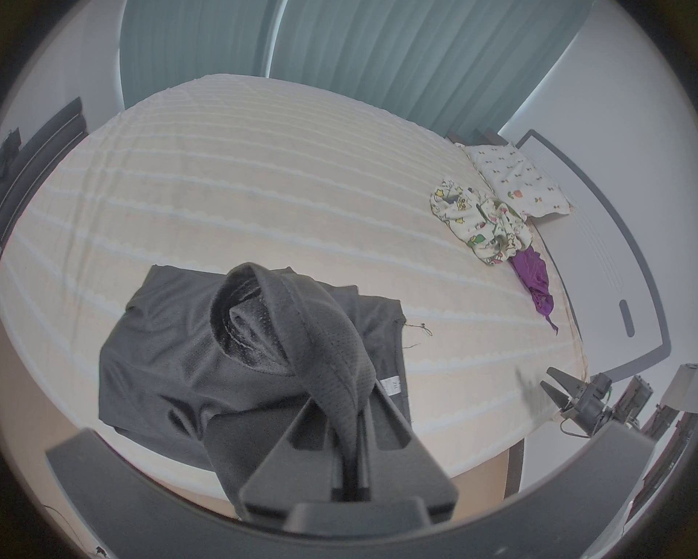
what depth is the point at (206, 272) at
Close to 189 mm.
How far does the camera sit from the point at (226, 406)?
It's about 138 mm away.
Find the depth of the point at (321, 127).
458 mm from the camera.
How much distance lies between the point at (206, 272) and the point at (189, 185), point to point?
Roughly 179 mm.
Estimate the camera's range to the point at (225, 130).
Somewhere near 329 mm.
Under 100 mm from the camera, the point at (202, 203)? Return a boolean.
false
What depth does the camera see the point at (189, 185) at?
The depth is 233 mm.
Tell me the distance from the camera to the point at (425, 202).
That's 423 mm.
